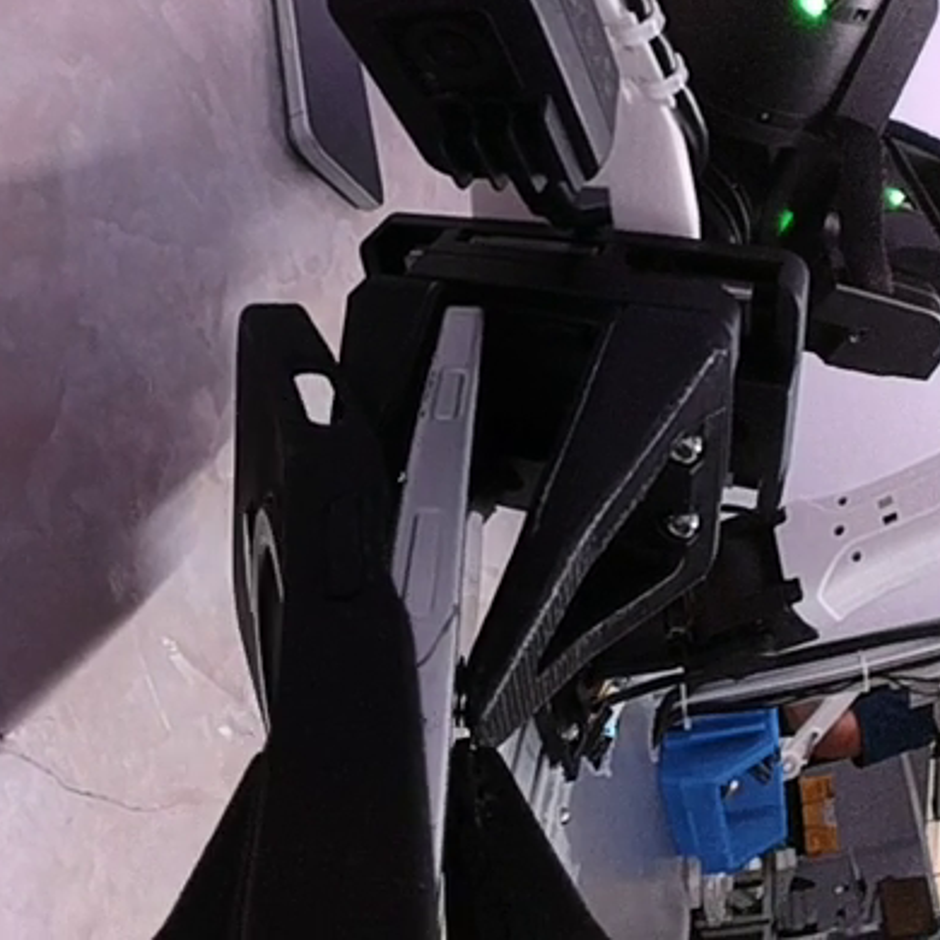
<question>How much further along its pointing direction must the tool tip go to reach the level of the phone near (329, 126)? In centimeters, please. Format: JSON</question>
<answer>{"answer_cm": 27.6}</answer>
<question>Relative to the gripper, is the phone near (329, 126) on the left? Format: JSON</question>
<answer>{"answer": true}</answer>
